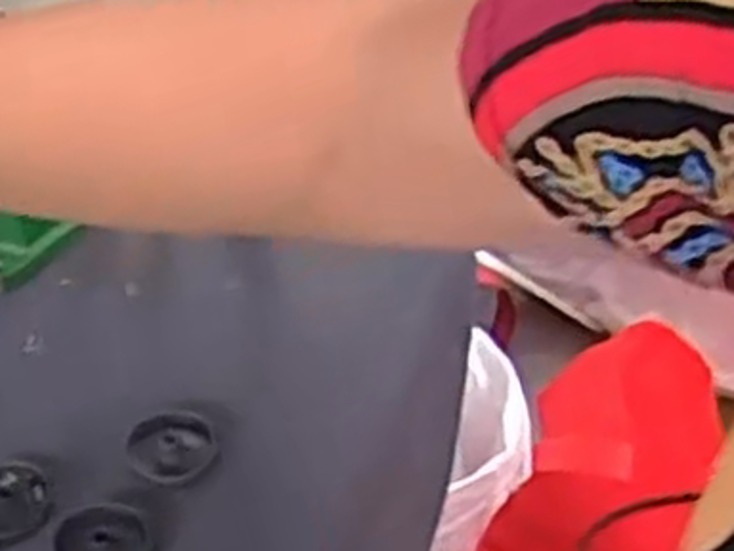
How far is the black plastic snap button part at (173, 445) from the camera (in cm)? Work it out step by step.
Edge pixels: (126, 449), (220, 449)
Actual span ≈ 3.4 cm
Apparent span = 220 − 126 = 94 px
Focal length ≈ 1330 px
Depth = focal length × actual span ÷ apparent span = 1330 × 3.4 ÷ 94 = 48.1 cm
